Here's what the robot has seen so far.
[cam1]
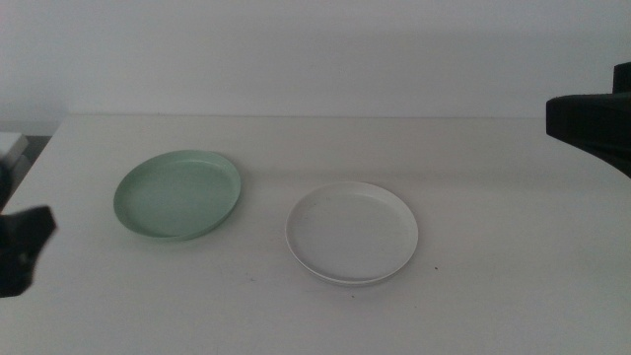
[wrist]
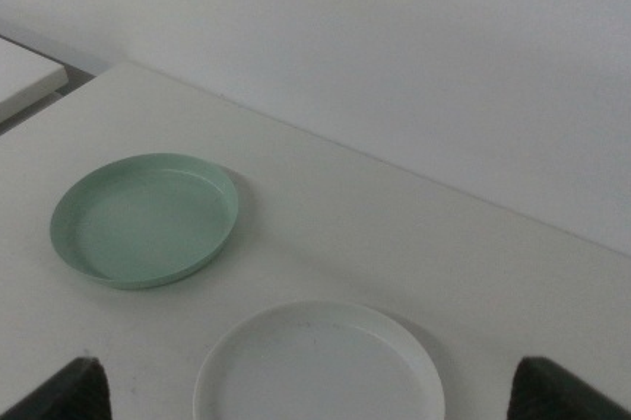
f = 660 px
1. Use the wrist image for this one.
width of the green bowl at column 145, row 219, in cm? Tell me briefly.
Best guess: 18.3 cm.
